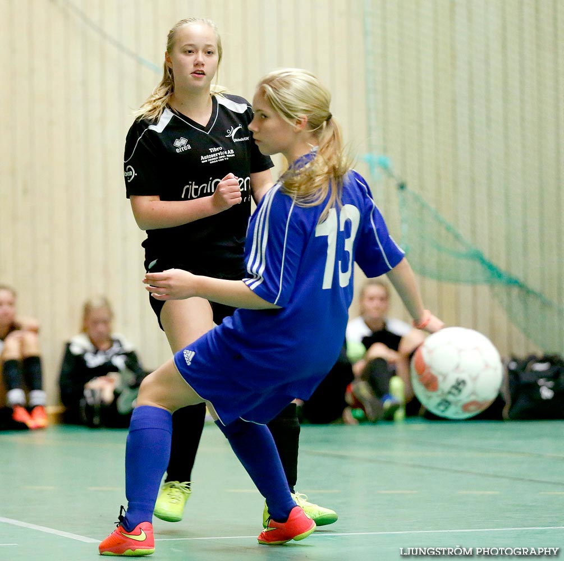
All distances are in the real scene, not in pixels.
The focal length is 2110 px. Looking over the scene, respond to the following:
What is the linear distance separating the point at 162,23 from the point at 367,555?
1248cm

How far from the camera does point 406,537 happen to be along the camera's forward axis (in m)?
6.45

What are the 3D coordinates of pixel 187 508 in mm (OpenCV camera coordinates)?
(-362, 870, 8039)

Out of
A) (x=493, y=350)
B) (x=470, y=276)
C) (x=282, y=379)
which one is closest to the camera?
(x=282, y=379)

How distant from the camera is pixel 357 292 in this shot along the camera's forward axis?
1847 cm

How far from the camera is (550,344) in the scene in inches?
687

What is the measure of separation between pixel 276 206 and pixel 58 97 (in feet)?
39.4

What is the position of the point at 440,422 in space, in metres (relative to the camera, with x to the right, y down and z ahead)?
(1.21, 1.08, 16.02)

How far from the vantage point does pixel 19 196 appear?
17344 millimetres

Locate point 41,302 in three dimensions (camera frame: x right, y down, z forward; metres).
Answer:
(-1.98, 0.18, 17.31)

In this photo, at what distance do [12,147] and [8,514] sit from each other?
392 inches

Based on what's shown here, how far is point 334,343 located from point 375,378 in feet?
33.9

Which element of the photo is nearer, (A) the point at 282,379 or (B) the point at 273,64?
(A) the point at 282,379

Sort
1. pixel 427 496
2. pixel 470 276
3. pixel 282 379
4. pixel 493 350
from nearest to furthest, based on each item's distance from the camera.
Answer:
1. pixel 282 379
2. pixel 427 496
3. pixel 493 350
4. pixel 470 276

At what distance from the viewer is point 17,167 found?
1733 centimetres

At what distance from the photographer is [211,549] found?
6.23m

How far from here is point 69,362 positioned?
55.0 ft

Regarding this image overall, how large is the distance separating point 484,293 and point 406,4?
8.90 feet

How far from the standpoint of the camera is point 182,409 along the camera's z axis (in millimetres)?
7559

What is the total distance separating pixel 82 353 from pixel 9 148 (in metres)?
1.86

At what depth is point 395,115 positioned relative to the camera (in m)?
18.4

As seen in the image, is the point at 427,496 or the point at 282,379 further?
the point at 427,496

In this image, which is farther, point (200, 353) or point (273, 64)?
point (273, 64)
